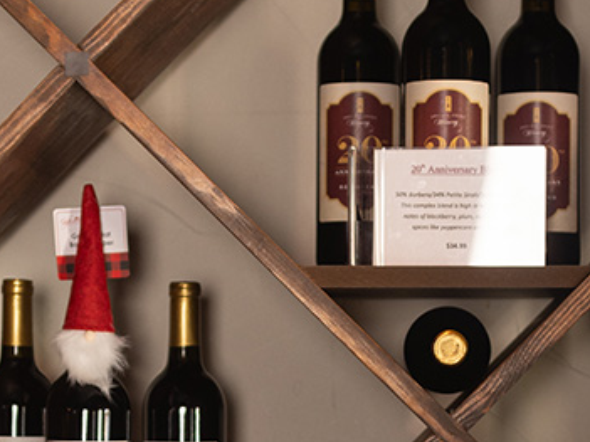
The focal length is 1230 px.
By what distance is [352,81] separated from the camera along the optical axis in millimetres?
1301

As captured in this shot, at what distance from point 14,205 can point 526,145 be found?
1.85 ft

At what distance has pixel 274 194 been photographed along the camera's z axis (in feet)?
4.61

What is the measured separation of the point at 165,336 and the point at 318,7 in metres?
0.41

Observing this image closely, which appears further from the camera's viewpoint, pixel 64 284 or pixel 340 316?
pixel 64 284

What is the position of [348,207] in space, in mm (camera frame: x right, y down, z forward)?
(54, -13, 1238)

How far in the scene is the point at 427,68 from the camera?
130 centimetres

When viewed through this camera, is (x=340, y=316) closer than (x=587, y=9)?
Yes

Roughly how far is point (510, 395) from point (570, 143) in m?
0.31

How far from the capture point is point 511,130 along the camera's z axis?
1.25 m

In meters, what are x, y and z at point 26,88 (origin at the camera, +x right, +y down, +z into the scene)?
(-0.31, -0.15, 1.42)

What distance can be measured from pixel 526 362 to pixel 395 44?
1.30 feet

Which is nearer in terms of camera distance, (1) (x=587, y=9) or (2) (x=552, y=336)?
(2) (x=552, y=336)

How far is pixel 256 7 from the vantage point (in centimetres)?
141

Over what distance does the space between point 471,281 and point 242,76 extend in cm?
39

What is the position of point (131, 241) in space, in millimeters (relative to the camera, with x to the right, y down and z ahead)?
(-185, 23, 1399)

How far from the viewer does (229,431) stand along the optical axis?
139 centimetres

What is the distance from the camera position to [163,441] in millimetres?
1279

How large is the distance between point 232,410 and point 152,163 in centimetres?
29

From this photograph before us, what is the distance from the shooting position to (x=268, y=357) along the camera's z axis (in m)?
1.39

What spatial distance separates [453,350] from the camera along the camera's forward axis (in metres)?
1.21
